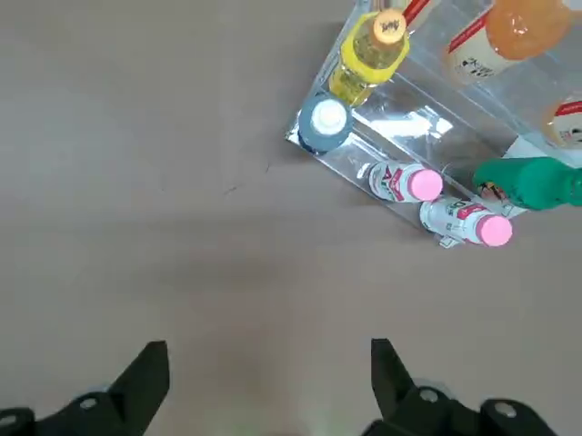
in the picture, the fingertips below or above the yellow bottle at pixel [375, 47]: below
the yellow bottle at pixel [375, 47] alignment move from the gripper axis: right: 8.4 centimeters and up: 19.2 centimeters
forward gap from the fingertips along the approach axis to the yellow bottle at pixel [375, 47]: 18.9 centimeters
